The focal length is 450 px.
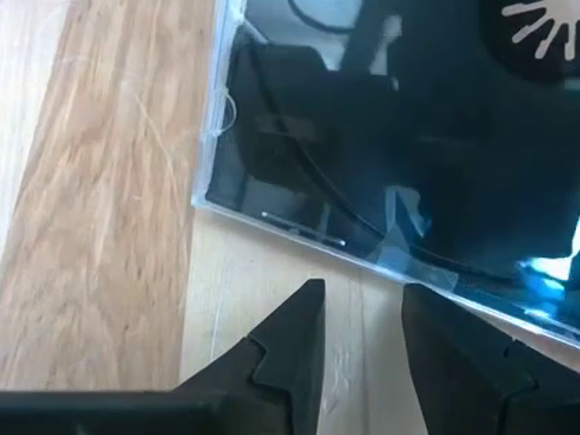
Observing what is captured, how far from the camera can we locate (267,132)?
9.9 centimetres

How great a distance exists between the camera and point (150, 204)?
0.372ft

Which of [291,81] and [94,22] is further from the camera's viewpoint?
[94,22]

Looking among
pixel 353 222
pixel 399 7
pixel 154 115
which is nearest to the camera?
pixel 399 7

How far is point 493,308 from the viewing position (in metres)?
0.100

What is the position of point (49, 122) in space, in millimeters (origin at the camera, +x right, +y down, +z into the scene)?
(-64, -25, 124)

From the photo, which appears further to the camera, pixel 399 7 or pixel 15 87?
pixel 15 87

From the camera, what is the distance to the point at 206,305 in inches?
4.01

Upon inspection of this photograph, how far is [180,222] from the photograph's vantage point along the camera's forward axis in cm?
10.8

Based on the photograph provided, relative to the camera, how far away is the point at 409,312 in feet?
0.322

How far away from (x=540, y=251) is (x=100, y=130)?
0.112 metres

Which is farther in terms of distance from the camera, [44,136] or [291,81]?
[44,136]

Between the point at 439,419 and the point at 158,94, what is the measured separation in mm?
106

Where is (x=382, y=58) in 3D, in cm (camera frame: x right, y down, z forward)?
(1.8, -3.0, 8.4)

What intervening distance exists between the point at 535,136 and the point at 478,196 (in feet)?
0.051

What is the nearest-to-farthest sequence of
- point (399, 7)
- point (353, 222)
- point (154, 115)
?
point (399, 7), point (353, 222), point (154, 115)

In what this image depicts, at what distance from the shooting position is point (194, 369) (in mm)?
100

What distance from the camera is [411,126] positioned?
88 millimetres

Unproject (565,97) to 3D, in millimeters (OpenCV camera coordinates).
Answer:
(49, -21, 77)

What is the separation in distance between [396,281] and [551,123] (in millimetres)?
46

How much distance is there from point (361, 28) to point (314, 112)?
0.062 feet

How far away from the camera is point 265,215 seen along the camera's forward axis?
10.6 cm
